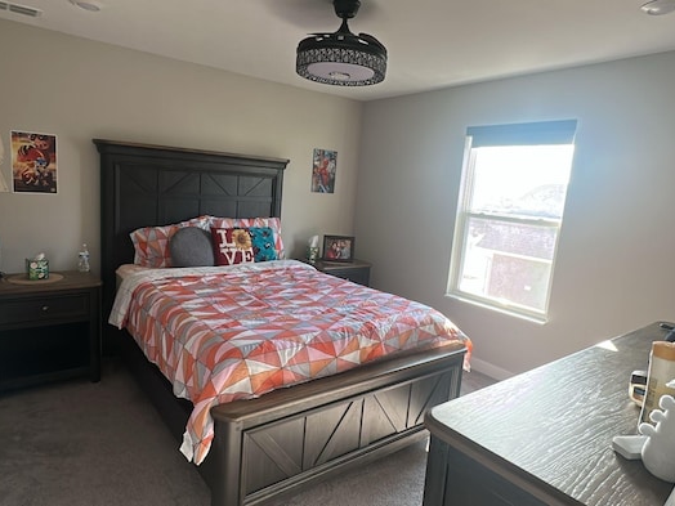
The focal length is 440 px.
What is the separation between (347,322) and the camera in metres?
2.37

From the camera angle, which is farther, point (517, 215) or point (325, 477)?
point (517, 215)

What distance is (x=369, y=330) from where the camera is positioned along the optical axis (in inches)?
92.5

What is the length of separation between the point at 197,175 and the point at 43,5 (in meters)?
1.50

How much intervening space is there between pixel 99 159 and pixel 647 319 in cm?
402

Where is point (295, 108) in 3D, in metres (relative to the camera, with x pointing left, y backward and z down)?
(0.41, -4.35, -1.43)

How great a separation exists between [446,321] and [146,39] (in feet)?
9.34

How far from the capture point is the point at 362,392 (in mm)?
2203

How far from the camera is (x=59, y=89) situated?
126 inches

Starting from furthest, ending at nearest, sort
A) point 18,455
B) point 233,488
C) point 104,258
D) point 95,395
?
point 104,258
point 95,395
point 18,455
point 233,488

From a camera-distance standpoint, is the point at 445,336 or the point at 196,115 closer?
the point at 445,336

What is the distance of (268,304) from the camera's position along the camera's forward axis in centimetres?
267

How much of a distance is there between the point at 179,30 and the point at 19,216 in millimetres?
1736

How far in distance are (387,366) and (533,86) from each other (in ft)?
7.95

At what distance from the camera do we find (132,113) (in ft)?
11.5

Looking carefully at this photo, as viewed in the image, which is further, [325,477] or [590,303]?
[590,303]

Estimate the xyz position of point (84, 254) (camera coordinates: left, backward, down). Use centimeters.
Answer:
(188, -331, 1)

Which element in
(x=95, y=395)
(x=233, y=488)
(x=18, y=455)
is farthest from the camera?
(x=95, y=395)

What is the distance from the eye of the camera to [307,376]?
6.85ft

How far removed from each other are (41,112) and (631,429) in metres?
3.78

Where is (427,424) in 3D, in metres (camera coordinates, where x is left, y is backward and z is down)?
(-0.22, -1.08, 0.42)

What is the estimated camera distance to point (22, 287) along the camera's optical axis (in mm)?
2780

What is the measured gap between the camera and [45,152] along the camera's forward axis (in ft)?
10.5
